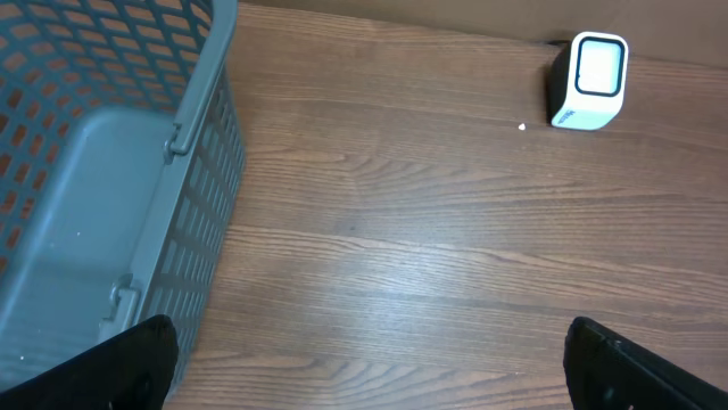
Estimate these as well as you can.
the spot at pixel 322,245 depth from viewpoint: 514 mm
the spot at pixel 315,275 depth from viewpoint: 502 mm
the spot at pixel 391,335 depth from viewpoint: 488 mm
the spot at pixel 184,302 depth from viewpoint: 364 mm
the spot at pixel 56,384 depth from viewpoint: 61 mm
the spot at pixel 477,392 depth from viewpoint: 477 mm
